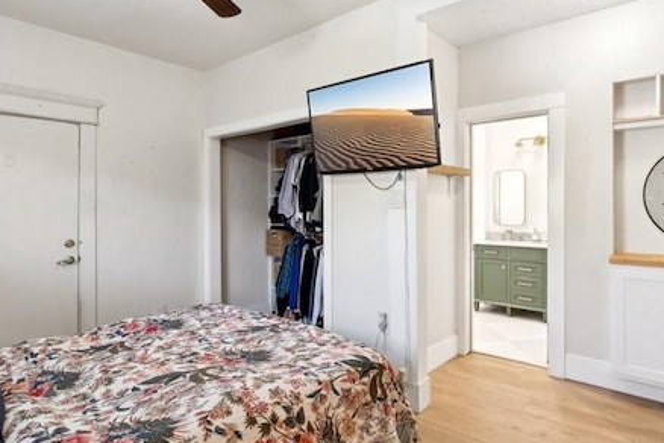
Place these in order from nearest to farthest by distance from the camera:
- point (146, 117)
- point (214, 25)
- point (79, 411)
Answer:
point (79, 411) < point (214, 25) < point (146, 117)

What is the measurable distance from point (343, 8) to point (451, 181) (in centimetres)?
151

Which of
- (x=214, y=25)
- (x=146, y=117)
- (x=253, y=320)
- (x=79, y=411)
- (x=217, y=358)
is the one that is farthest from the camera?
(x=146, y=117)

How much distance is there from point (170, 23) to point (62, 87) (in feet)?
3.24

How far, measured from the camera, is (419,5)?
2305 millimetres

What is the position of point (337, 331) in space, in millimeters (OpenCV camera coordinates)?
(56, 774, 2871)

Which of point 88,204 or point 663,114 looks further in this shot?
point 88,204

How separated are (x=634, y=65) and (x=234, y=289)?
12.6 feet

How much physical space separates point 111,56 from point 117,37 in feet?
0.85

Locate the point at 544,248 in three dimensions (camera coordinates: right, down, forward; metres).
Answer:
(2.20, 0.27, 3.90)

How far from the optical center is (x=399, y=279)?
8.11ft

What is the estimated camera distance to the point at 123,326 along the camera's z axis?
2.22 meters

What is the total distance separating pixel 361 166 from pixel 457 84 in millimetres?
1328

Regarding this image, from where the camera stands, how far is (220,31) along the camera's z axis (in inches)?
120

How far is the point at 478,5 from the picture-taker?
7.46 ft

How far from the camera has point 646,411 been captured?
2220 mm

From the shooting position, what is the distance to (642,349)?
2.29 metres

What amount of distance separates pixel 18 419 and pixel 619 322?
9.64 feet

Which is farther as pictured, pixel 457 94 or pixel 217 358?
pixel 457 94

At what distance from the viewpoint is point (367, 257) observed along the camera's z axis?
8.76ft

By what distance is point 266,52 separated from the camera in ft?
11.0

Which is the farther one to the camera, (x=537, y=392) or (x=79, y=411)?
(x=537, y=392)

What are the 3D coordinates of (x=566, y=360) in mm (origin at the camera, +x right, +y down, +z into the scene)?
(1676, 986, 2705)
